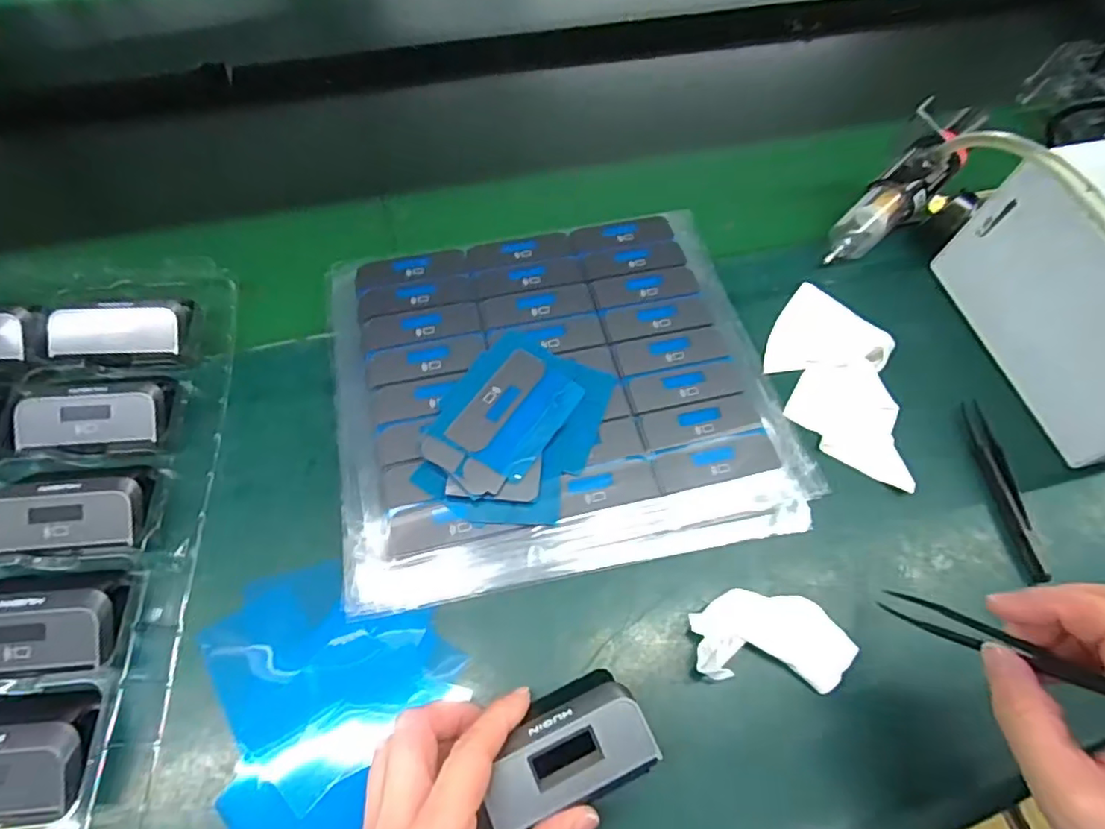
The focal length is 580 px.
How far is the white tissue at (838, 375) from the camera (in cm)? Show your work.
Opposite edges: (804, 282), (912, 493)
True size across the view ≈ 15.3 cm
Size in the image = √((912 - 804)² + (493 - 282)²) = 237 px
Depth = focal length × true size / size in the image = 580 × 15.3 / 237 = 37.4 cm
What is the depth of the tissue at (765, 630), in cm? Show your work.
Opposite edges: (690, 629), (858, 651)
True size across the view ≈ 8.8 cm
Size in the image = √((858 - 690)² + (651 - 629)²) = 169 px
Depth = focal length × true size / size in the image = 580 × 8.8 / 169 = 30.2 cm
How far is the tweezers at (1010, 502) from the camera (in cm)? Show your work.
Opposite edges: (967, 402), (1036, 583)
True size across the view ≈ 11.6 cm
Size in the image = √((1036 - 967)² + (583 - 402)²) = 194 px
Depth = focal length × true size / size in the image = 580 × 11.6 / 194 = 34.7 cm
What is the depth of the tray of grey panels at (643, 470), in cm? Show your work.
Opposite edges: (343, 558), (826, 483)
True size across the view ≈ 30.4 cm
Size in the image = √((826 - 343)² + (558 - 483)²) = 489 px
Depth = focal length × true size / size in the image = 580 × 30.4 / 489 = 36.1 cm
